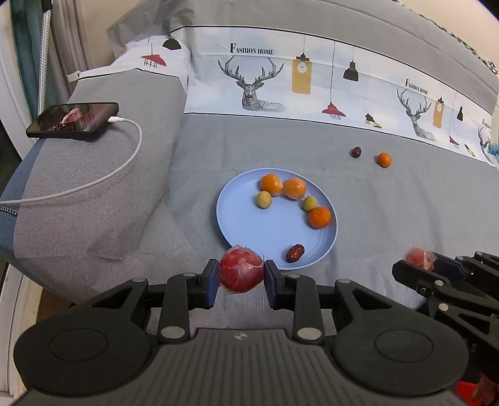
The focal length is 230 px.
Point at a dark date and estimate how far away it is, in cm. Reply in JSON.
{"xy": [295, 253], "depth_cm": 32.9}
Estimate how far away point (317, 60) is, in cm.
57.7
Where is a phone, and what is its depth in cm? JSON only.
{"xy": [75, 120], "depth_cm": 24.8}
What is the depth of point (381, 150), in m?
0.543
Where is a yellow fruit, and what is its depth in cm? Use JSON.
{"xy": [264, 199], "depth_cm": 38.6}
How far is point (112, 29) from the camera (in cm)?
50.2
